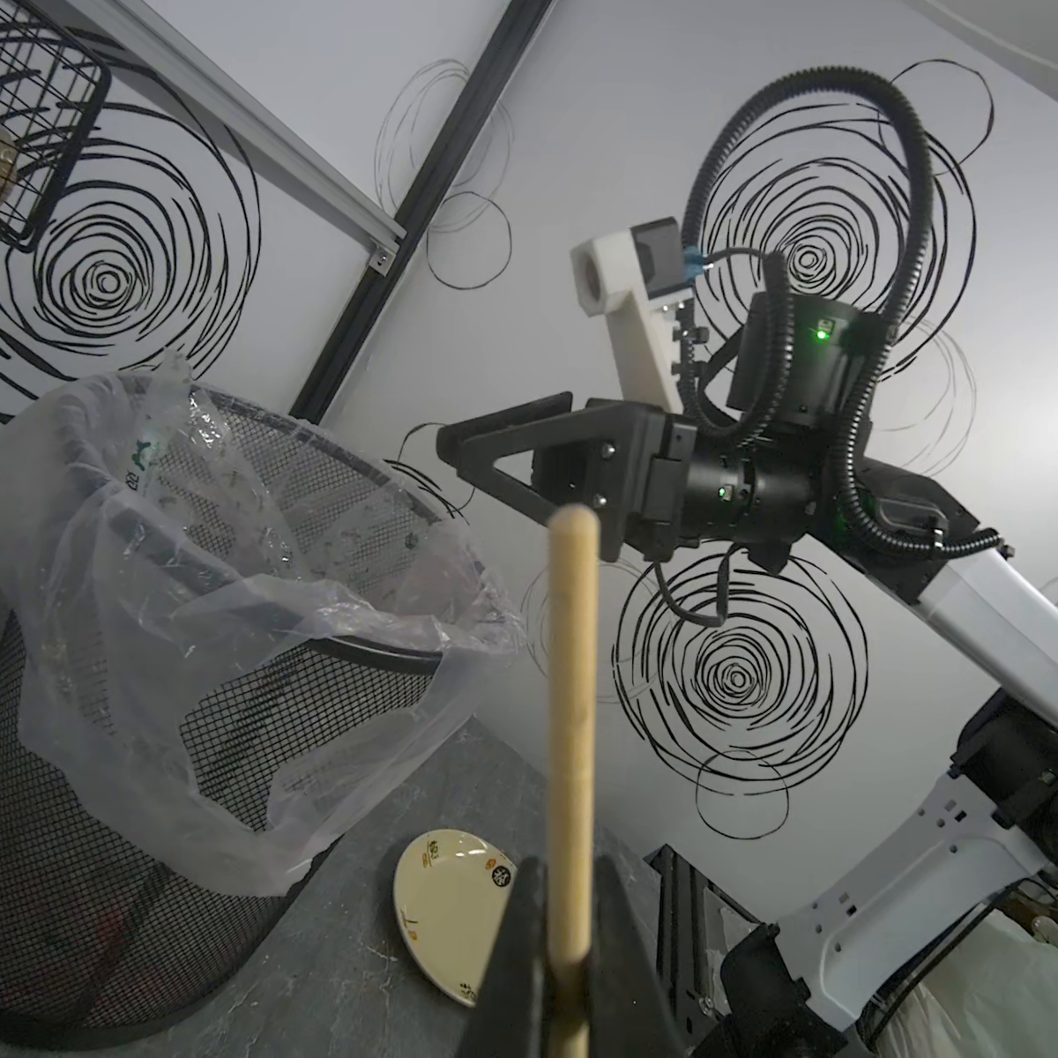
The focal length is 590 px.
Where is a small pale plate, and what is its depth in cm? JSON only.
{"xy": [454, 875], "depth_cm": 53.0}
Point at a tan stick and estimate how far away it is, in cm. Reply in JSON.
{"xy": [571, 523], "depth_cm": 5.9}
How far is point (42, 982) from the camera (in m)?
0.28
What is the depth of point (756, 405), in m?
0.30
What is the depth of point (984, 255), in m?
0.67
